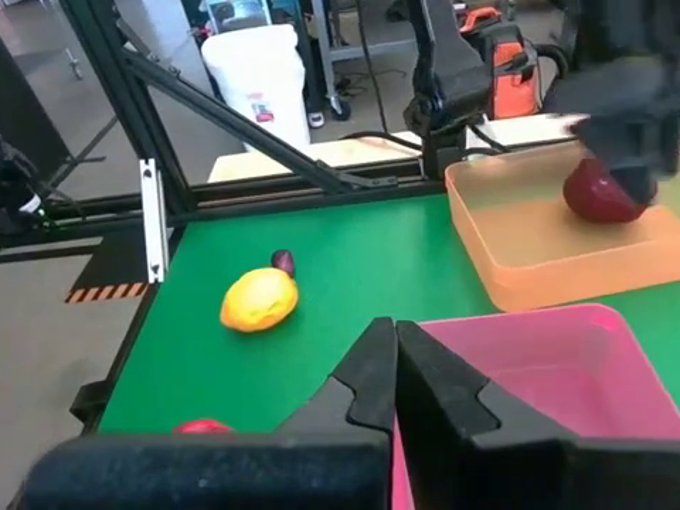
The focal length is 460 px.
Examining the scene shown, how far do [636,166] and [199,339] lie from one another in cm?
40.9

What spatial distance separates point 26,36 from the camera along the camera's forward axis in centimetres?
407.9

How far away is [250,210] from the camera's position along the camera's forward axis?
62.9 centimetres

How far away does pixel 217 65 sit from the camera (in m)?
2.185

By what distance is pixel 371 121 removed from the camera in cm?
260.7

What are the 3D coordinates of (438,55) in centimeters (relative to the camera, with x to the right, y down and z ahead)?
(10.8, -21.9, 50.0)

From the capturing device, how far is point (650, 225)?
49.0 centimetres

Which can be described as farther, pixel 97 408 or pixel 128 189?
pixel 128 189

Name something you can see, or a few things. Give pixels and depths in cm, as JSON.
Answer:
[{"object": "dark-red apple", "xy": [604, 191], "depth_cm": 45.8}]

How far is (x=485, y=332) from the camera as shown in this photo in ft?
1.181

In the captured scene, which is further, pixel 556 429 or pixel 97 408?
pixel 97 408

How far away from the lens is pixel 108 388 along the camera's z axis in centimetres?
44.5

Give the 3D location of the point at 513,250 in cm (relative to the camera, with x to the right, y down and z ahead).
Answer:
(19.1, -0.6, 49.8)

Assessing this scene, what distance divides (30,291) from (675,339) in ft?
7.592

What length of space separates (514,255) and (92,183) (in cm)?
275.8

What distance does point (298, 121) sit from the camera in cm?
237.7

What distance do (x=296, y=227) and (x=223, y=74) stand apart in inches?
73.43

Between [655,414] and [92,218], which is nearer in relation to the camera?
[655,414]
